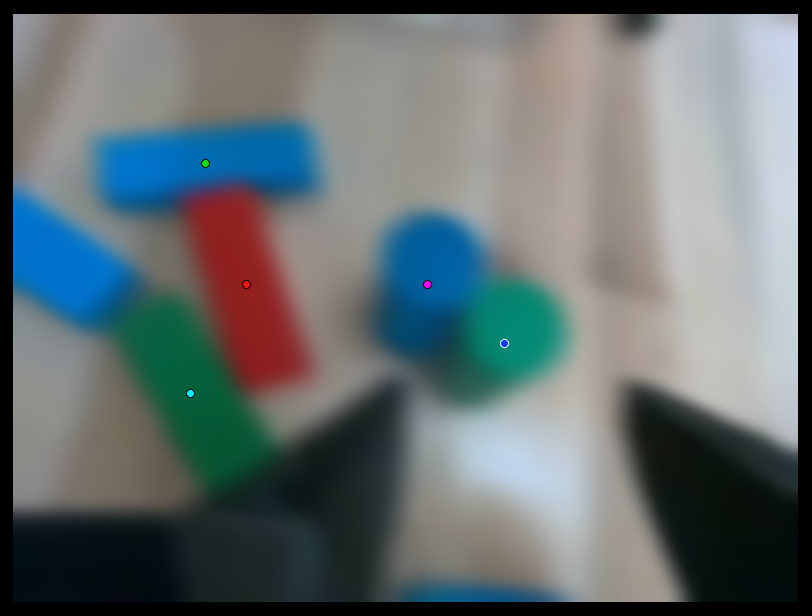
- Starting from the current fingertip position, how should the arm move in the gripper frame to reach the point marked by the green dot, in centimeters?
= left: 11.2; up: 3.8; forward: 10.6
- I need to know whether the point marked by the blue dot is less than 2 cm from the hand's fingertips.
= no
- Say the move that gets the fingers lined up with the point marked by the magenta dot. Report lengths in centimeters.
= left: 2.4; up: 1.0
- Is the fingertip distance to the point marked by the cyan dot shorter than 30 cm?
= yes
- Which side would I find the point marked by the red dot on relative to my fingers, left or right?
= left
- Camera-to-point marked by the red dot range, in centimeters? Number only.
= 18.4
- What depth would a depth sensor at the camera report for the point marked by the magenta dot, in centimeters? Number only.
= 14.8
